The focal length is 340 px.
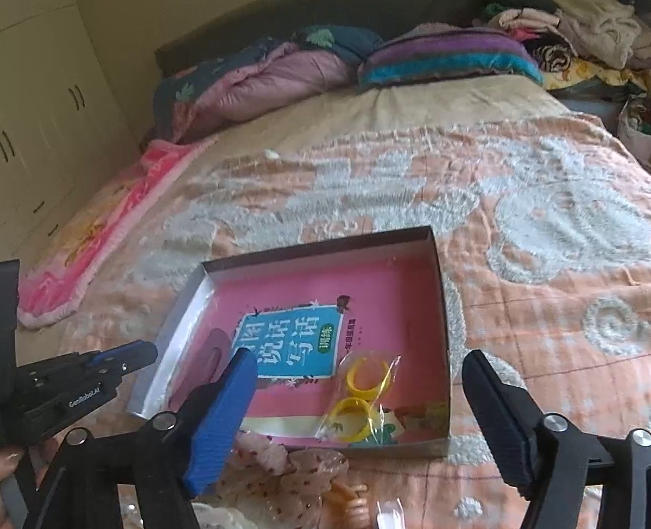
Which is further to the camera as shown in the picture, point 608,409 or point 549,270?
point 549,270

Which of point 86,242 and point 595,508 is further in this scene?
point 86,242

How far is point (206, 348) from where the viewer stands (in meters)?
0.359

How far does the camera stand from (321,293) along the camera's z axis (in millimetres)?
364

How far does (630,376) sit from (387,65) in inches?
43.59

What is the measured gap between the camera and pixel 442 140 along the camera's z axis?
1.878 feet

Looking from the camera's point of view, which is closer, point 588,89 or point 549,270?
point 549,270

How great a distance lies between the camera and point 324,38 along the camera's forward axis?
1.068m

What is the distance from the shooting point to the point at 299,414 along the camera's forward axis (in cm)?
26.3

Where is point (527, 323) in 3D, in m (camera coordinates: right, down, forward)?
(0.174, 0.051, 0.248)

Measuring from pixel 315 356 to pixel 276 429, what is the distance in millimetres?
78

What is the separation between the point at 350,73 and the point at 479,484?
1307 mm

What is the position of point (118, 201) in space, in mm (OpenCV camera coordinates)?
(-720, -215, 978)

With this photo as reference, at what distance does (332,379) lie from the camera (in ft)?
0.918

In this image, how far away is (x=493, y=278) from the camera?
0.979ft

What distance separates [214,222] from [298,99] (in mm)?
849

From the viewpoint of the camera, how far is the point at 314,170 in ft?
2.013

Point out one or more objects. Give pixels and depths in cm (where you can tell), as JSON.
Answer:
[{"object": "orange-and-white bedspread", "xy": [579, 250], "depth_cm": 28.2}, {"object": "pink book", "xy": [285, 302], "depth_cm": 37.4}, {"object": "shallow box", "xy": [437, 306]}]
